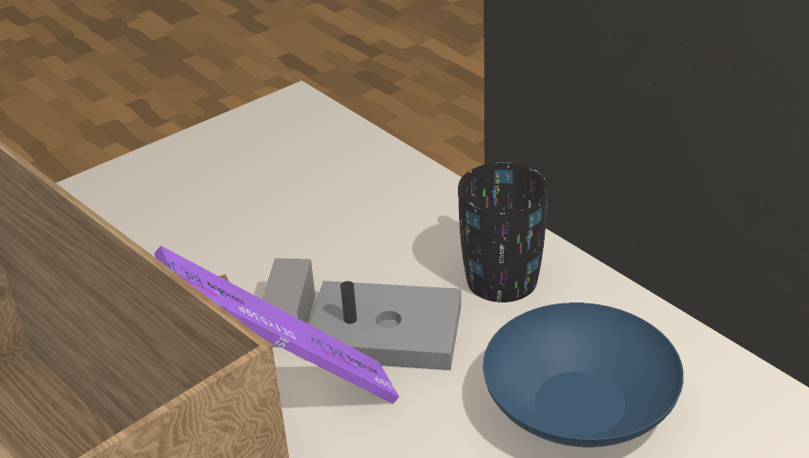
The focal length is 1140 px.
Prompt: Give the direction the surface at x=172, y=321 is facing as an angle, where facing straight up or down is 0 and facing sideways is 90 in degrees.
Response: 90°.

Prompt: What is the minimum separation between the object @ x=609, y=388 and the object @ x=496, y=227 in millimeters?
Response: 55 millimeters.

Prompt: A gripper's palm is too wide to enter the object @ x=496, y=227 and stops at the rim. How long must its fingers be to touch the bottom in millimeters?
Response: 99 millimeters.

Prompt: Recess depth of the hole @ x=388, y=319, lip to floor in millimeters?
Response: 10 millimeters.

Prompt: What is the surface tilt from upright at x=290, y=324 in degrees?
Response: 42°.

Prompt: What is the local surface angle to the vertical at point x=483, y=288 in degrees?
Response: 8°.

